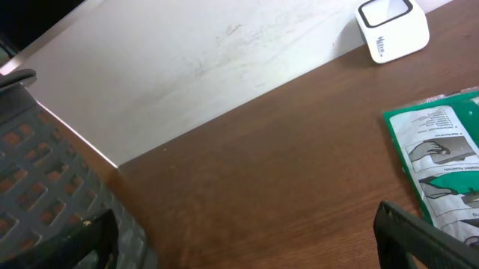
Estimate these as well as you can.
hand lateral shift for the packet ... right by 20.0 centimetres
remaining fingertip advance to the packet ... 13.7 centimetres
